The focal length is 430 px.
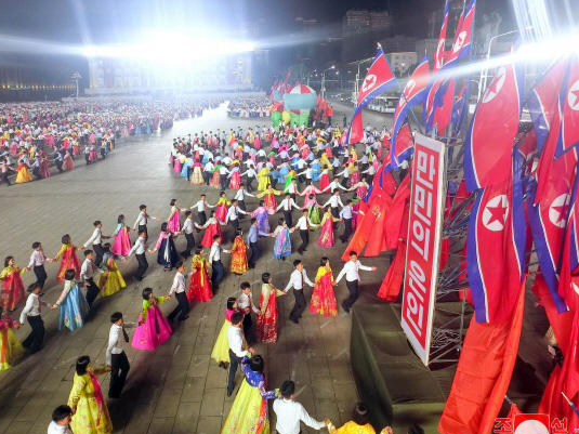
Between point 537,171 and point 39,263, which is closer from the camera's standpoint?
point 537,171

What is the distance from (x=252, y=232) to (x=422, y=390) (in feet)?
19.4

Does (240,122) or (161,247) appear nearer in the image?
(161,247)

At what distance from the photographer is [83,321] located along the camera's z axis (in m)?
7.32

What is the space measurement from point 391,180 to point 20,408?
673cm

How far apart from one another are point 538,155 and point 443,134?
502cm

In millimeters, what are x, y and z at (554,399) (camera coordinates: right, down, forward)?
(2362, 1632, 3883)

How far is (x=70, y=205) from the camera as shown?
14875 millimetres

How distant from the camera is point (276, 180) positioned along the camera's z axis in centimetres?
1688

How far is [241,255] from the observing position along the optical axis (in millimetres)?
9170

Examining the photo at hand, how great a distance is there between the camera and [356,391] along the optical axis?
5.71 meters

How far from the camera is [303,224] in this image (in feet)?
33.8

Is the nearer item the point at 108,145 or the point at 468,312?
the point at 468,312

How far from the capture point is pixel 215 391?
5.74 metres

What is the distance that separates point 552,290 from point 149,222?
1120 centimetres

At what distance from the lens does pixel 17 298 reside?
25.3 feet

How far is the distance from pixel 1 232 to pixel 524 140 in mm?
13241

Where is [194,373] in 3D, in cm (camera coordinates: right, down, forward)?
(-138, 227, 610)

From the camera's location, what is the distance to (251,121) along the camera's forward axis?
42.4m

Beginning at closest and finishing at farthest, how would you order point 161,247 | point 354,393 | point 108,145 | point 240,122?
1. point 354,393
2. point 161,247
3. point 108,145
4. point 240,122

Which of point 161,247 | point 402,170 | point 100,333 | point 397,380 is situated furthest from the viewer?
point 402,170

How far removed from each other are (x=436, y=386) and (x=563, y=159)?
2514 mm

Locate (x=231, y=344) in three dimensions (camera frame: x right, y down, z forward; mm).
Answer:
(-737, 1605, 5325)
